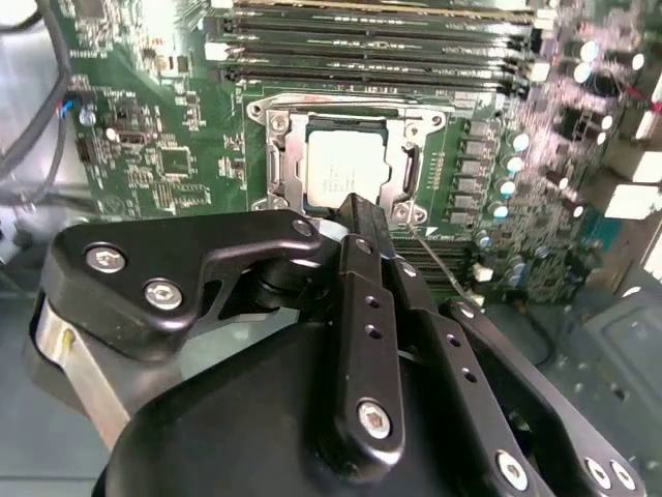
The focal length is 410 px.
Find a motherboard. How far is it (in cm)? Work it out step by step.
Location: (470, 114)
Edges: (78, 151), (605, 151)
Size in pixels = 605 − 78 = 527 px
Physical size ≈ 28.5 cm
Depth = focal length × physical size / size in pixels = 410 × 28.5 / 527 = 22.2 cm
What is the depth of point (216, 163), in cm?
22.5
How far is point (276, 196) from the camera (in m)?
0.229
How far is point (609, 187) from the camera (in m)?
0.211
